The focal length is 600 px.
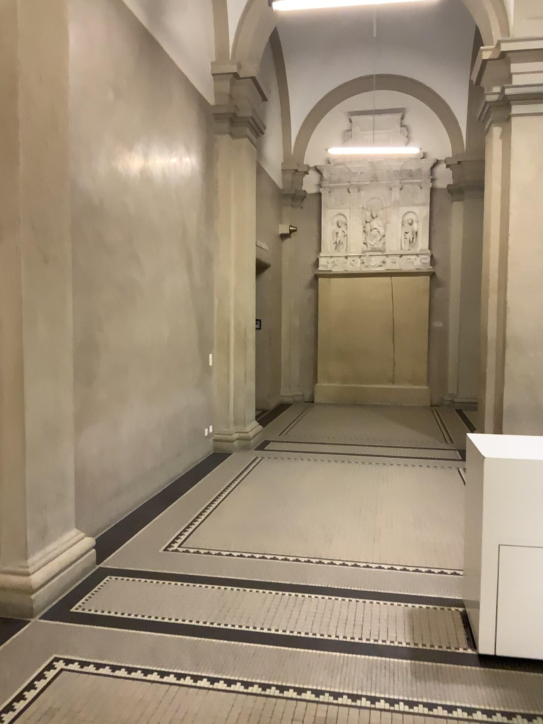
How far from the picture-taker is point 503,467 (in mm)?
2826

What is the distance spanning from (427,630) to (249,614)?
96 centimetres

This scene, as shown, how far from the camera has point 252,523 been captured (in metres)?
4.82

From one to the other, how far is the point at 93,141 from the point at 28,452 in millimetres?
2378

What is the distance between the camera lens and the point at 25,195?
11.0 feet

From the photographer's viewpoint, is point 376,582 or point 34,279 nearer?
point 34,279

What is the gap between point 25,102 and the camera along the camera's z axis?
3.39 meters

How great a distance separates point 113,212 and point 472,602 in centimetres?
370

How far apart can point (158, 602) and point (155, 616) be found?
0.18 metres

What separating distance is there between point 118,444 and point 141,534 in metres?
0.75

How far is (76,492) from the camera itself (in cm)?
423

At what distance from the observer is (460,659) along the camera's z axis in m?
2.92

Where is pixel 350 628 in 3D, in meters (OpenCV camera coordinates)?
(0.43, 1.46, 3.22)

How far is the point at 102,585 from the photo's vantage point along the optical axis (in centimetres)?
369

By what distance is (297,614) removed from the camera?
337 centimetres

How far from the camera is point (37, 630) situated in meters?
3.15

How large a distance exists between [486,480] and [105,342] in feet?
9.57

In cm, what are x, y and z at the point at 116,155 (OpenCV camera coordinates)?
(-123, -158, 481)

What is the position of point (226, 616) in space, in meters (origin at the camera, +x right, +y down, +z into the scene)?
(-0.24, 1.45, 3.34)
